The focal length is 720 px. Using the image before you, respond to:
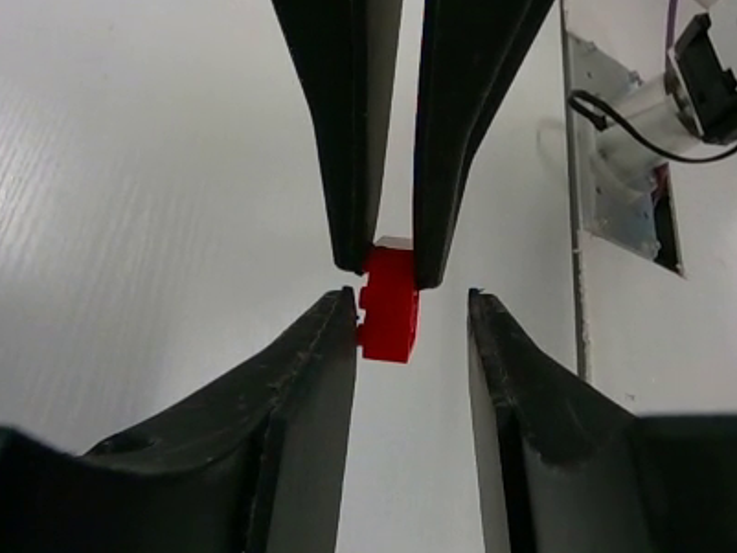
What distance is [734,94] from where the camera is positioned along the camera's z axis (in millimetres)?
461

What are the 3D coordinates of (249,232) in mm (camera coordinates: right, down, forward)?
(-61, -23, 381)

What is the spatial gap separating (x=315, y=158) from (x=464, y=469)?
196mm

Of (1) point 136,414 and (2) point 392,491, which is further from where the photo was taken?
(2) point 392,491

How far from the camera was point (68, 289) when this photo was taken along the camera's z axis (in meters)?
0.323

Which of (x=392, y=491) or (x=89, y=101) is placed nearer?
(x=89, y=101)

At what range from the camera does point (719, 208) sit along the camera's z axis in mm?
675

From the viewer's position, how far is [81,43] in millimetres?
363

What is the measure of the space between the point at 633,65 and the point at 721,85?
0.691ft

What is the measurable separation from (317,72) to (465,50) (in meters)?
0.025

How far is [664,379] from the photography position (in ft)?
1.747

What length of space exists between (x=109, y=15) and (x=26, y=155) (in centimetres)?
9.4

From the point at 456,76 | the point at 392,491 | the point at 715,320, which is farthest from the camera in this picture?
the point at 715,320

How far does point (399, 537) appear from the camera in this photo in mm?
372

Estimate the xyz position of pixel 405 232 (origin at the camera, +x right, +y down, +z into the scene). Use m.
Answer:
(0.023, -0.027, 0.441)

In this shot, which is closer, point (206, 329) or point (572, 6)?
point (206, 329)

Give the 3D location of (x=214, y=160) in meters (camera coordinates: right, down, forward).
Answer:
(-0.080, -0.061, 0.384)

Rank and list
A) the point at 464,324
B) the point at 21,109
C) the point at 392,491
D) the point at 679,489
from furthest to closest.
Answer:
the point at 464,324
the point at 392,491
the point at 21,109
the point at 679,489

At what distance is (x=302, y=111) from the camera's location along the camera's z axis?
1.400ft

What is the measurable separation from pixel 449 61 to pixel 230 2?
0.349 meters

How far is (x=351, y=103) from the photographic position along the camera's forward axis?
4.83 inches

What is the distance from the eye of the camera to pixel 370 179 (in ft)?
0.452
